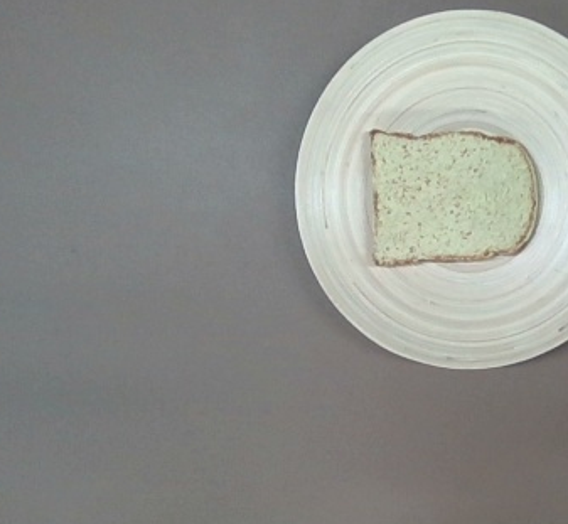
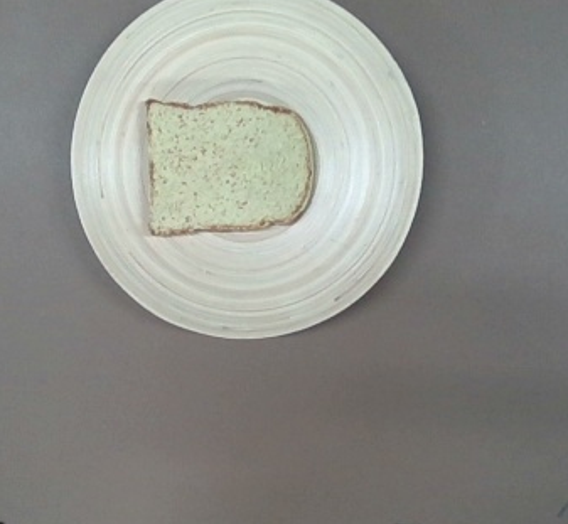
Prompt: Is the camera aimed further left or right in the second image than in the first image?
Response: right

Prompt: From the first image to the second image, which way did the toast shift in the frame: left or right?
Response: left

